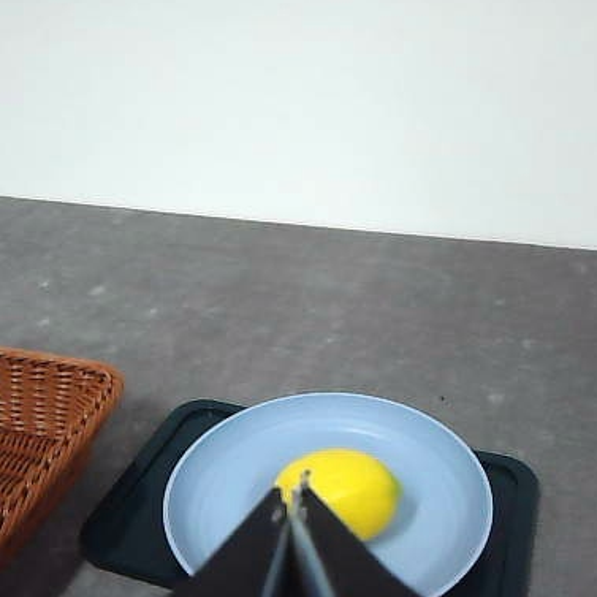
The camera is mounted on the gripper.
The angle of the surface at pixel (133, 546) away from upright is 87 deg.
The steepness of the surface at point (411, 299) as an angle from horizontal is 0 deg.
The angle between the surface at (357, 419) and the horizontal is 35 deg.
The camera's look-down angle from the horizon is 30 deg.
